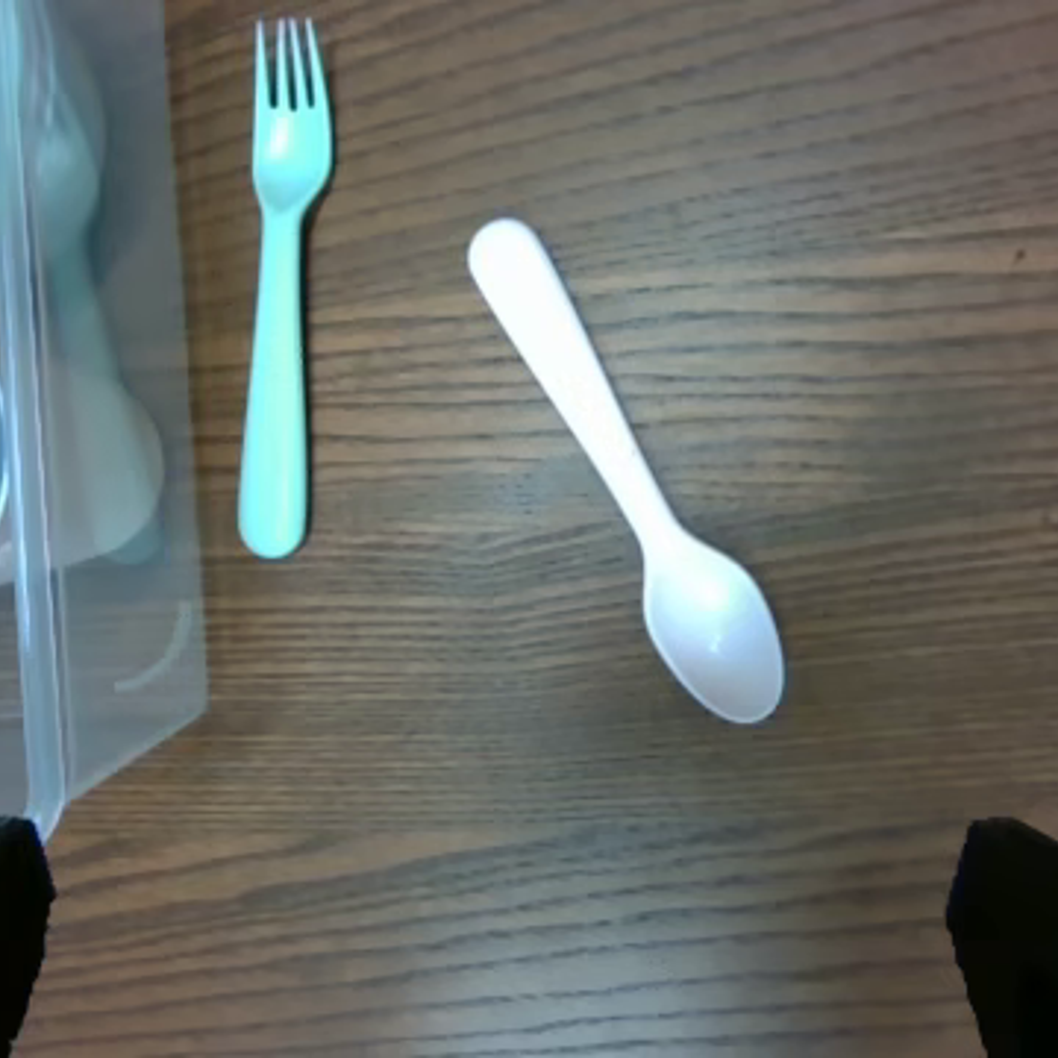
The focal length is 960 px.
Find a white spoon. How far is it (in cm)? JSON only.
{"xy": [706, 606], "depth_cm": 26.6}
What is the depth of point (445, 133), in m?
0.286
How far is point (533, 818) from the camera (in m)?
0.289
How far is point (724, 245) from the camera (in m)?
0.271
